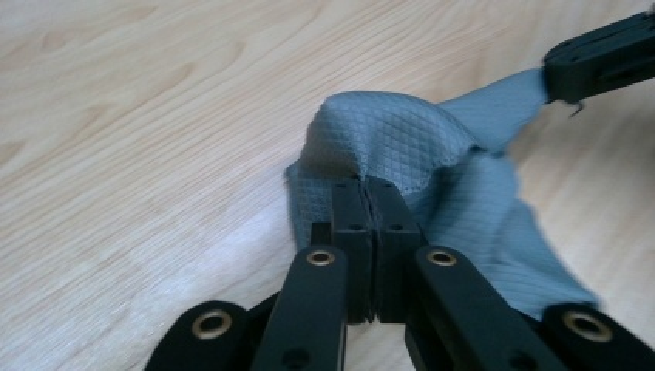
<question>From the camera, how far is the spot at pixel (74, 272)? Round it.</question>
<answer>12 centimeters.</answer>
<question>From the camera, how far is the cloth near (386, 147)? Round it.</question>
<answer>11 centimeters.</answer>
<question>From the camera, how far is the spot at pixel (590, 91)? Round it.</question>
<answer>15 centimeters.</answer>
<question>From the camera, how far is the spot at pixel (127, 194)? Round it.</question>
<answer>14 centimeters.</answer>
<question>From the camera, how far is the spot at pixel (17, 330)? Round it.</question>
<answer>11 centimeters.</answer>
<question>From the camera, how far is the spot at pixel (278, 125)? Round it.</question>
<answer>17 centimeters.</answer>
